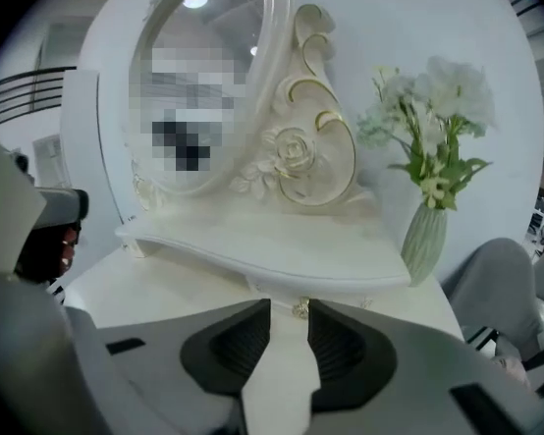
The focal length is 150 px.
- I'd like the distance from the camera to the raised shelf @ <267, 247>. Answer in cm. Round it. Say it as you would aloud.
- seventeen centimetres
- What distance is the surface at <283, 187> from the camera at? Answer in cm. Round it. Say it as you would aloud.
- twenty-three centimetres
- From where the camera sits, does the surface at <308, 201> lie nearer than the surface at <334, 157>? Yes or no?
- no
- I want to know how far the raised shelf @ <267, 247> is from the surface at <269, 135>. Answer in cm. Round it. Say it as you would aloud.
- sixteen centimetres
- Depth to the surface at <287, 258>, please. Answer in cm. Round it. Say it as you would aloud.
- fifteen centimetres
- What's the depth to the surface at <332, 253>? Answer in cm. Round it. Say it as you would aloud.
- fourteen centimetres
